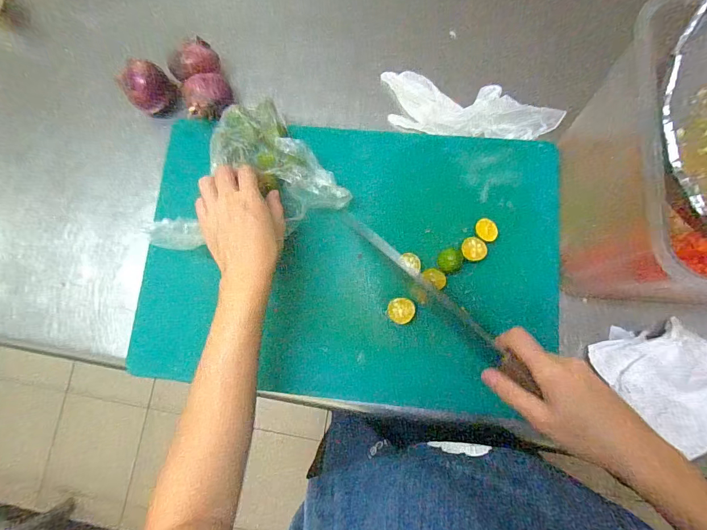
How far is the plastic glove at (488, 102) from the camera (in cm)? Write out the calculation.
Endpoints: (386, 88), (566, 112)
Actual size ≈ 21.3 cm
Size in the image = √((566 - 386)² + (112 - 88)²) = 182 px
Focal length ≈ 360 px
Distance = focal length · actual size / size in the image = 360 · 21.3 / 182 = 42.1 cm
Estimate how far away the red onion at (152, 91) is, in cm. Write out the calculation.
Endpoints: (125, 65), (172, 111)
Actual size ≈ 8.0 cm
Size in the image = √((172 - 125)² + (111 - 65)²) = 66 px
Distance = focal length · actual size / size in the image = 360 · 8.0 / 66 = 43.6 cm
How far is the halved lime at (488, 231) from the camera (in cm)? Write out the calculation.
Endpoints: (486, 218), (486, 242)
Actual size ≈ 2.6 cm
Size in the image = 242 - 218 = 24 px
Distance = focal length · actual size / size in the image = 360 · 2.6 / 24 = 39.0 cm
